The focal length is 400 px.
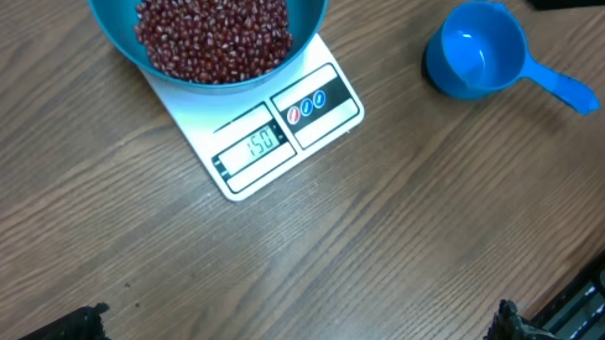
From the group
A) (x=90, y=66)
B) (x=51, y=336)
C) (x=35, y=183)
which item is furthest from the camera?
(x=90, y=66)

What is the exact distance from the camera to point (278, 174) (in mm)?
361

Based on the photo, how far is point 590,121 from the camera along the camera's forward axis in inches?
17.33

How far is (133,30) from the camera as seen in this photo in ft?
1.065

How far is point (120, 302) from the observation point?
1.094 feet

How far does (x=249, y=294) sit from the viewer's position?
0.352m

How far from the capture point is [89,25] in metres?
0.369

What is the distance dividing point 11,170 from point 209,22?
0.208 meters

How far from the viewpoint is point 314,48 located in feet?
1.233

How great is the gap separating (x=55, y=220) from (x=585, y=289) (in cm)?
49.8

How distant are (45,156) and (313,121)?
0.234 m

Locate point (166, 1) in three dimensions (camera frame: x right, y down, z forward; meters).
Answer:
(-0.110, -0.136, 0.331)

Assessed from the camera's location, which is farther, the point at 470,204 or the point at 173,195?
the point at 470,204

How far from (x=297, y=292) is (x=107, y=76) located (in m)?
0.259

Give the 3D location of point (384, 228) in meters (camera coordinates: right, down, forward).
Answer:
(0.078, 0.056, 0.382)

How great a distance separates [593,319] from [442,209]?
182 millimetres

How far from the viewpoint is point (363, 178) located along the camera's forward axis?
386 mm

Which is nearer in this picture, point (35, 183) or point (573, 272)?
point (35, 183)

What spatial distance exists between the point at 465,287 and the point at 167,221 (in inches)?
11.35

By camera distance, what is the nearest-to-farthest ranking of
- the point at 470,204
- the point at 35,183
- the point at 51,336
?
the point at 51,336 → the point at 35,183 → the point at 470,204

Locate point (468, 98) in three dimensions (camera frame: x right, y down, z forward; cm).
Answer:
(16.3, -7.0, 39.7)

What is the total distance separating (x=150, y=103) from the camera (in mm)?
365

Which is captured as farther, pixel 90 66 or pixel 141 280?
pixel 90 66
